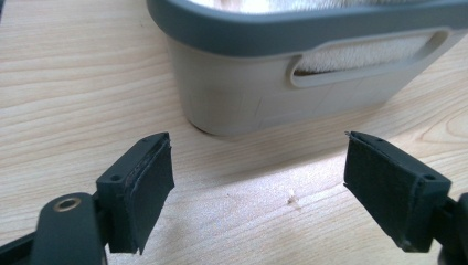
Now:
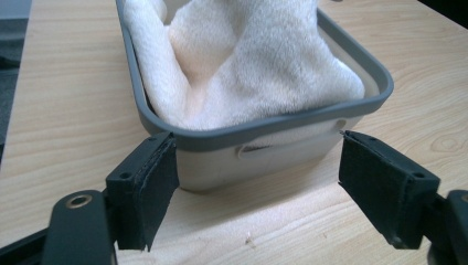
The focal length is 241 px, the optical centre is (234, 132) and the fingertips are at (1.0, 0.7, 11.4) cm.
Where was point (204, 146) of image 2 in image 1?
[246, 45]
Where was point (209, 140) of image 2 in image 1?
[255, 33]
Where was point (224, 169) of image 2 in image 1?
[265, 103]
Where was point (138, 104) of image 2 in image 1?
out of view
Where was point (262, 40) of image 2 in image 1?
out of view
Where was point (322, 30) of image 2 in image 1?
out of view
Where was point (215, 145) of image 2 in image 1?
[263, 45]
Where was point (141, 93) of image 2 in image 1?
out of view
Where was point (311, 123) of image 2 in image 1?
[404, 29]
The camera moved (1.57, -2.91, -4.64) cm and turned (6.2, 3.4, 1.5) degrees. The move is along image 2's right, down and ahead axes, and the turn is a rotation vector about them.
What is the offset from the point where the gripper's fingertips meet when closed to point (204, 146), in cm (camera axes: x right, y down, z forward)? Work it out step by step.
In image 1: (246, 45)
Lens distortion: small
Without the rotation = (246, 45) rotated by (-6.2, -3.4, -1.5) degrees = (230, 73)
Shift in y = 73 - 146 = -73 px
Pixels from centre = 73 - 132 = -59 px
Depth = (focal length × move down - pixels from centre × move ahead) / shift = (241 × (-2.91) - (-59) × (-4.64)) / (-73) = (-701.31 - 273.76) / (-73) = -975.07 / (-73) = 13.4 cm
Right of the camera = (x - centre x) × depth / focal length = (204 - 234) × 13.4 / 241 = -1.7 cm
Down from the camera = (y - centre y) × depth / focal length = (146 - 132) × 13.4 / 241 = 0.8 cm
Offset = (right, down, depth) - fingertips = (-1.7, 0.8, 13.4) - (1.0, 0.7, 11.4) = (-2.7, 0.1, 2.0) cm
Would the fingertips close on that exact spot? no
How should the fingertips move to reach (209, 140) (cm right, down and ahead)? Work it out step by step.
In image 1: (255, 33)
Lens distortion: small
Without the rotation = (255, 33) rotated by (-6.2, -3.4, -1.5) degrees = (238, 62)
Shift in y = 62 - 140 = -78 px
Pixels from centre = 62 - 132 = -70 px
Depth = (focal length × move down - pixels from centre × move ahead) / shift = (241 × (-2.91) - (-70) × (-4.64)) / (-78) = (-701.31 - 324.8) / (-78) = -1026.11 / (-78) = 13.2 cm
Right of the camera = (x - centre x) × depth / focal length = (209 - 234) × 13.2 / 241 = -1.4 cm
Down from the camera = (y - centre y) × depth / focal length = (140 - 132) × 13.2 / 241 = 0.4 cm
Offset = (right, down, depth) - fingertips = (-1.4, 0.4, 13.2) - (1.0, 0.7, 11.4) = (-2.4, -0.3, 1.8) cm
Would the fingertips close on that exact spot? no
